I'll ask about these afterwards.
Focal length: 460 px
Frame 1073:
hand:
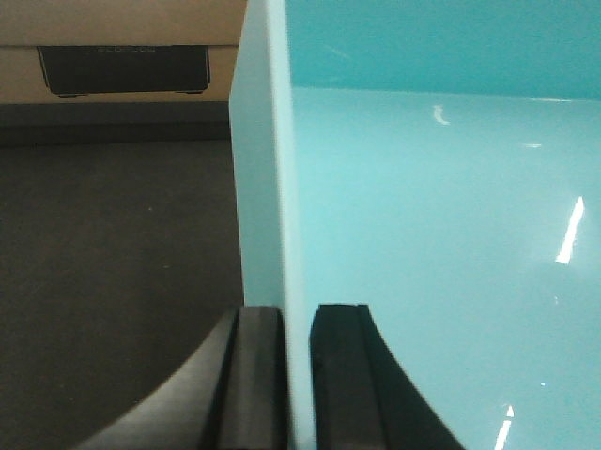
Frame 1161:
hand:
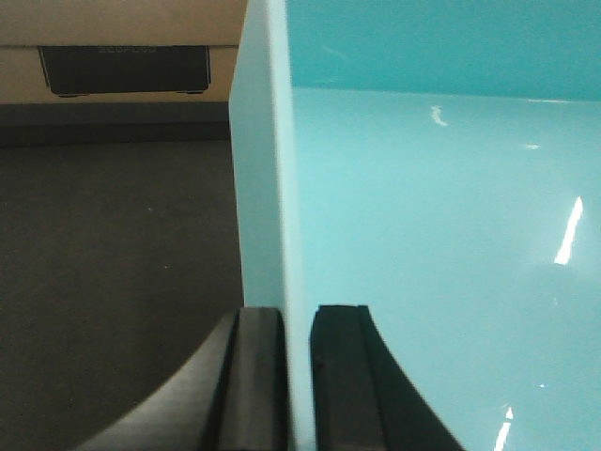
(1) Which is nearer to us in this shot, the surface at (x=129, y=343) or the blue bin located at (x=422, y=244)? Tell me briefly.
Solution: The blue bin located at (x=422, y=244), it seems.
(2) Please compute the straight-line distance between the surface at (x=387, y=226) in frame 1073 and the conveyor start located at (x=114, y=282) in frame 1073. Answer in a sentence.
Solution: My estimate is 0.470 metres.
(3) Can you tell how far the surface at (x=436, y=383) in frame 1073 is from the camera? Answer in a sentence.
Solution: It's about 0.204 metres away.
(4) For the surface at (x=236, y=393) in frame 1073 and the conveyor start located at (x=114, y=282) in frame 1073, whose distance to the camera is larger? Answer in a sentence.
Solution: I think the conveyor start located at (x=114, y=282) in frame 1073.
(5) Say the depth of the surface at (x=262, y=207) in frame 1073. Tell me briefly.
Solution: Looks like 0.154 metres.
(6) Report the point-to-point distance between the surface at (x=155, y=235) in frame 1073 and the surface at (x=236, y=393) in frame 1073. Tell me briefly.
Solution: Just about 0.613 metres.
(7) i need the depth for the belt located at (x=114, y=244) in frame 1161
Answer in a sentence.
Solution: The belt located at (x=114, y=244) in frame 1161 sits about 0.646 metres away.
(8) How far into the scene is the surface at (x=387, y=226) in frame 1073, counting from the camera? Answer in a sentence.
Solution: It's about 0.222 metres away.
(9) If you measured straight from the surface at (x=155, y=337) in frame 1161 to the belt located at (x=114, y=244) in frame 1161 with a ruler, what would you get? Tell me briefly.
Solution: About 0.169 metres, straight-line.
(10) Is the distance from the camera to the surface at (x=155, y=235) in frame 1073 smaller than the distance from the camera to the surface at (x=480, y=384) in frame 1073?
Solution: No
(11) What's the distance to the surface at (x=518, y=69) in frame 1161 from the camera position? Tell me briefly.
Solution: Somewhere near 0.240 metres.
